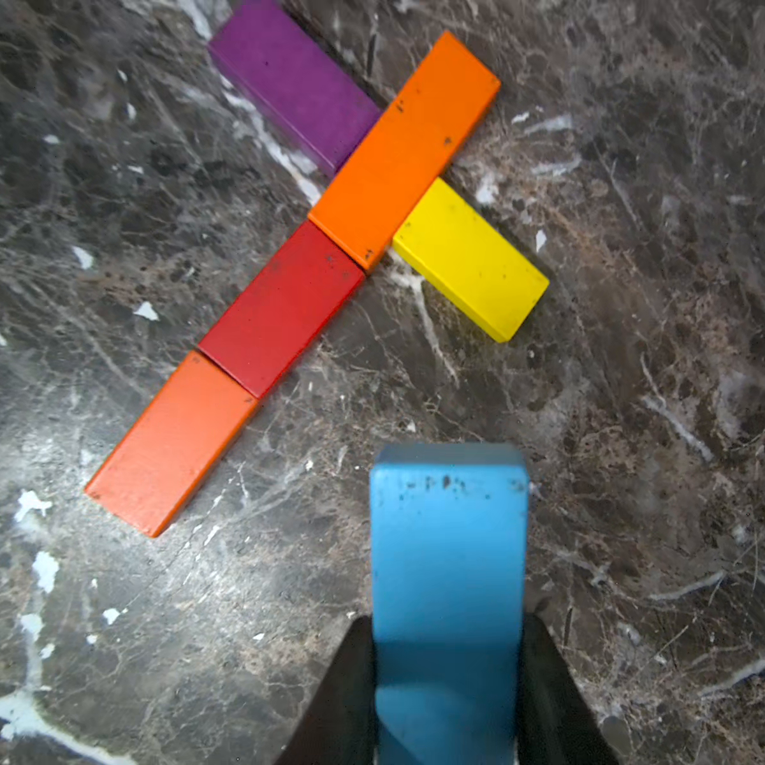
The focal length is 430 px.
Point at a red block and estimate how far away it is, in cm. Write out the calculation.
Position in the image: (282, 308)
Edges: (227, 375), (338, 246)
Size in pixels = sqrt((338 - 227)^2 + (375 - 246)^2) = 170 px
Real size ≈ 6.1 cm
Depth = focal length * real size / size in pixels = 430 * 6.1 / 170 = 15.4 cm
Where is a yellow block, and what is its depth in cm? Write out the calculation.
Position in the image: (468, 257)
Edges: (413, 211), (528, 314)
Size in pixels = sqrt((528 - 413)^2 + (314 - 211)^2) = 154 px
Real size ≈ 6.0 cm
Depth = focal length * real size / size in pixels = 430 * 6.0 / 154 = 16.8 cm
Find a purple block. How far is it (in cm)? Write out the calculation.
Position in the image: (294, 80)
Edges: (263, 112), (323, 50)
Size in pixels = sqrt((323 - 263)^2 + (112 - 50)^2) = 86 px
Real size ≈ 3.1 cm
Depth = focal length * real size / size in pixels = 430 * 3.1 / 86 = 15.5 cm
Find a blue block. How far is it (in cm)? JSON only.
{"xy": [449, 542], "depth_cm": 7.9}
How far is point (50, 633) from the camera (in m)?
0.164
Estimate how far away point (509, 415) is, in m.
0.192
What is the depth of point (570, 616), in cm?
20.1
